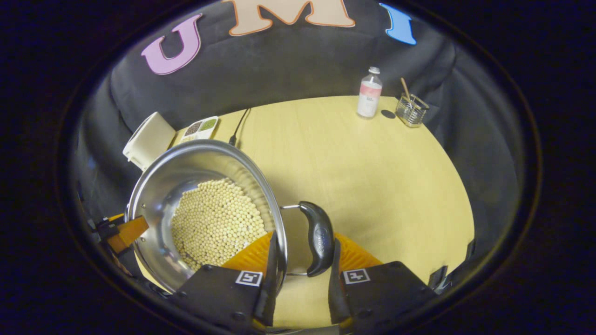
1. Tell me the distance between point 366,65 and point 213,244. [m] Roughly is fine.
Best guess: 0.68 m.
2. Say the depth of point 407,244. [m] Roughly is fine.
The depth is 0.21 m.
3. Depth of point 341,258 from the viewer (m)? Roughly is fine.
It's about 0.09 m away.
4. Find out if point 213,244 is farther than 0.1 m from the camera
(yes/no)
Yes
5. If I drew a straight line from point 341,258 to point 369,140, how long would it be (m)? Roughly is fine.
0.37 m
